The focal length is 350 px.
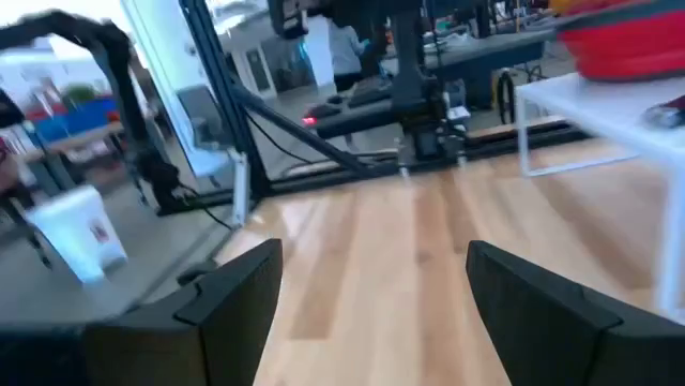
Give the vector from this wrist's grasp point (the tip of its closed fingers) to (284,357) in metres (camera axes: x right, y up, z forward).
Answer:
(-0.067, -0.138, 0.224)

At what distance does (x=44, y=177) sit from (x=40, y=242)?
0.668 metres

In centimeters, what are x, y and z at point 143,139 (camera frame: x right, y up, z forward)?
(-44.7, 12.3, 77.6)

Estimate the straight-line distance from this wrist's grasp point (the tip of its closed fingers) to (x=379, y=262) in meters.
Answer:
0.334

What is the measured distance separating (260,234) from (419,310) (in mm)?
342

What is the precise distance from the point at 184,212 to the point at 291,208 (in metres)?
0.315

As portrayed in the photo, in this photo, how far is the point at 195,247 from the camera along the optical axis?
8.810 feet

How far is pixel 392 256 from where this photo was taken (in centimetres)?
44.0

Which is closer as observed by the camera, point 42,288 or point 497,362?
point 497,362

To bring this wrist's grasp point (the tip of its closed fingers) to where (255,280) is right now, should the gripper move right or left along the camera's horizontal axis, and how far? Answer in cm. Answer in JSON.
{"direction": "left", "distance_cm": 3.1}

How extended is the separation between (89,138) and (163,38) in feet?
4.432

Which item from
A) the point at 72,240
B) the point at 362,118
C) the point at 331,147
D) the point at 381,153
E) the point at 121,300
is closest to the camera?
the point at 331,147

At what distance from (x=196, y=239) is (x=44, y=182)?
4.755 feet

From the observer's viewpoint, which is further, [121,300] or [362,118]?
[121,300]

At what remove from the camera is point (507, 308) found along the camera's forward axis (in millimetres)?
84

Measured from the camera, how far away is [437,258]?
1.345ft

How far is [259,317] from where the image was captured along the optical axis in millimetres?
86

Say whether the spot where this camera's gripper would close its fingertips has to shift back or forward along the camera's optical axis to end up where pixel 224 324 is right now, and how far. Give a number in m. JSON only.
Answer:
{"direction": "back", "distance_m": 0.042}

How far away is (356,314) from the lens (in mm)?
361

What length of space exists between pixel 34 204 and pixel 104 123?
93.9 centimetres

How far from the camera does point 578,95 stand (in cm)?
37.6

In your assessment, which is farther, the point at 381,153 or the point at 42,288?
the point at 42,288

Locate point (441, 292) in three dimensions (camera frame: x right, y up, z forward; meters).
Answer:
(0.102, -0.100, 0.358)

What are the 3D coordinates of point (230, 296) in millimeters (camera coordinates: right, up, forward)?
(-22, -20, 69)

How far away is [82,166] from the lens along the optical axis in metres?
3.504

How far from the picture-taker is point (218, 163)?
3832 millimetres

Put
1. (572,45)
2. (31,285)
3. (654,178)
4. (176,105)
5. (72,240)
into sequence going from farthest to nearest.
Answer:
(176,105) → (31,285) → (72,240) → (654,178) → (572,45)
